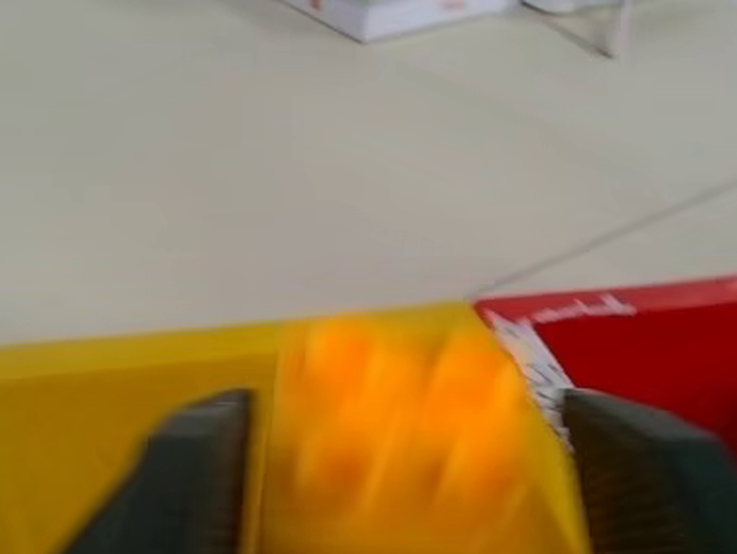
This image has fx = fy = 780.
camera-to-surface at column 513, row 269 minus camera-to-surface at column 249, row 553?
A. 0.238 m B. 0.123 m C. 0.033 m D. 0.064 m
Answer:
A
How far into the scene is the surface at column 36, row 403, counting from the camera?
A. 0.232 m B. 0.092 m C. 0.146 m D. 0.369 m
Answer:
C
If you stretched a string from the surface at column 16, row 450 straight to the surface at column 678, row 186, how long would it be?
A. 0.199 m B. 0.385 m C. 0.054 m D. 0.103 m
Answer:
B
